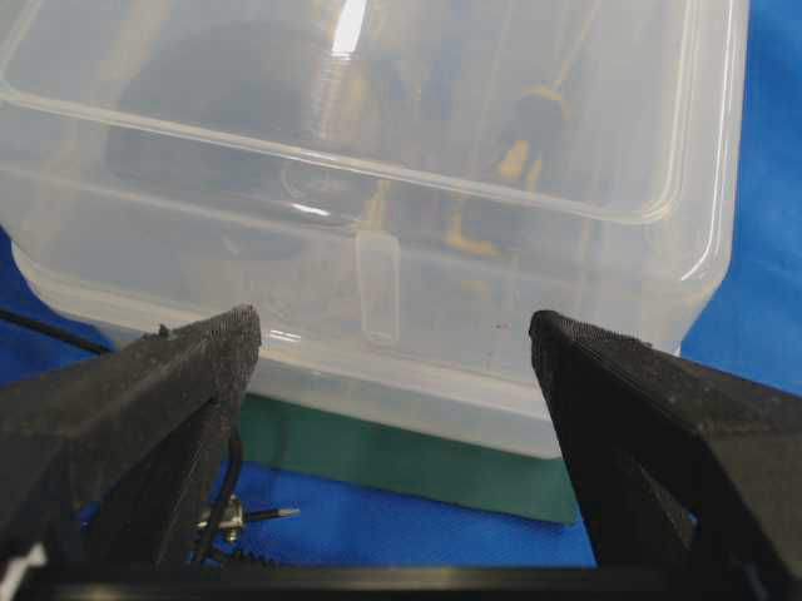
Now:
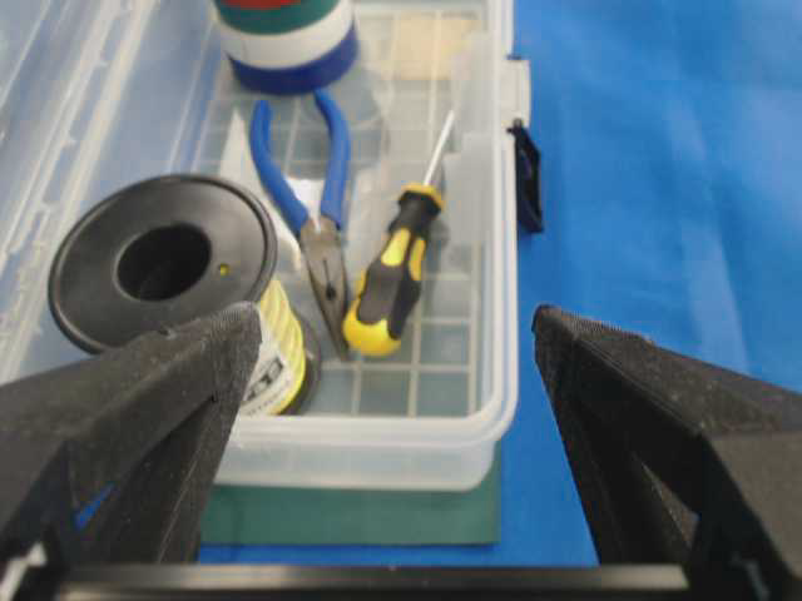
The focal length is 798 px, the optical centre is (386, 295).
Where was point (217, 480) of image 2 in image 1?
[263, 391]
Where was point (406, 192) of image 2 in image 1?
[530, 96]
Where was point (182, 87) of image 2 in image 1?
out of view
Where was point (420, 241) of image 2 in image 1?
[539, 157]
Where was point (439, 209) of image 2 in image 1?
[565, 122]
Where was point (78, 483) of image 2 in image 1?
on the gripper
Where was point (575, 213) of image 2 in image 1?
hidden
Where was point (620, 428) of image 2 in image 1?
on the gripper
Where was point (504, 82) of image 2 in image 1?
out of view
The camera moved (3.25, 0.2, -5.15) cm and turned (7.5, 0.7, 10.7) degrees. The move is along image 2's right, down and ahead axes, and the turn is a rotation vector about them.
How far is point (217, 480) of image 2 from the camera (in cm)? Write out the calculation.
Match in image 1: (263, 391)
Lens distortion: small
Without the rotation = (263, 391) rotated by (-7.5, -0.7, -10.7) degrees = (280, 522)
Parallax in x = 280 - 217 = 63 px
Pixels from centre = 280 - 386 = -106 px
Depth = (focal length × move right - pixels from centre × move ahead) / parallax = (798 × 3.25 - (-106) × (-5.15)) / 63 = (2593.5 - 545.9) / 63 = 2047.6 / 63 = 32.5 cm
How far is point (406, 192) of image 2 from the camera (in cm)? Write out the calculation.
Match in image 1: (530, 96)
Lens distortion: small
Without the rotation = (530, 96) rotated by (-7.5, -0.7, -10.7) degrees = (488, 182)
Parallax in x = 488 - 406 = 82 px
Pixels from centre = 488 - 386 = 102 px
Depth = (focal length × move right - pixels from centre × move ahead) / parallax = (798 × 3.25 - 102 × (-5.15)) / 82 = (2593.5 - (-525.3)) / 82 = 3118.8 / 82 = 38.0 cm
